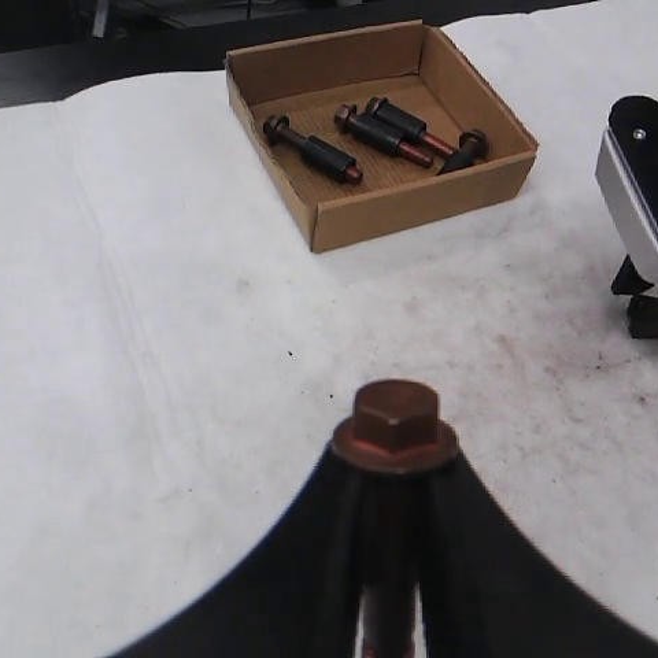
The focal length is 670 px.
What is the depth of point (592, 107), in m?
0.53
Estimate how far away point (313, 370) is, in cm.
35.5
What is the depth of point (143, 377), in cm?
34.1
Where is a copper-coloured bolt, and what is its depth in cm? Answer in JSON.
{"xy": [394, 428], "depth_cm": 10.2}
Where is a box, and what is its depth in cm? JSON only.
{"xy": [420, 200], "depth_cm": 40.8}
